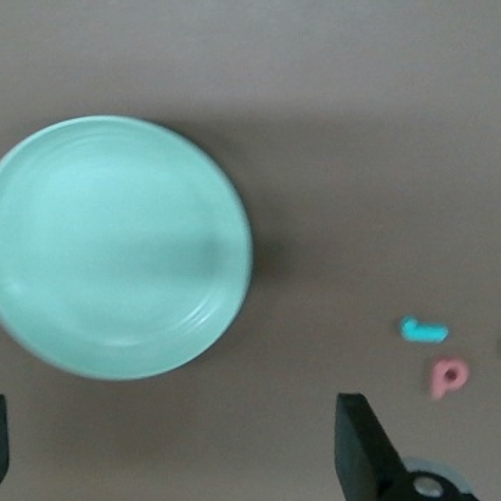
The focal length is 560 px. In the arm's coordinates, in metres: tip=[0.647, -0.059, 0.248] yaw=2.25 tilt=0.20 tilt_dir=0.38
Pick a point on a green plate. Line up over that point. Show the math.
Green plate: at (112, 236)
Where the gripper would land: (213, 192)
Offset right in the picture: about -0.076 m
Offset up in the picture: about -0.037 m
Picture right, in the arm's axes = (cos(yaw), sin(yaw)) = (cos(2.25), sin(2.25)) = (-0.628, 0.778)
Picture up, in the arm's axes = (-sin(yaw), cos(yaw)) = (-0.778, -0.628)
Move = offset right * picture right + offset up * picture up = -0.076 * (-0.628, 0.778) + (-0.037) * (-0.778, -0.628) = (0.077, -0.036) m
New position = tip + move = (0.647, -0.059) + (0.077, -0.036) = (0.724, -0.095) m
Length of the move = sqrt(0.077^2 + (-0.036)^2) = 0.085 m
Already lined up (within 0.02 m)? 0.085 >= 0.02, so no
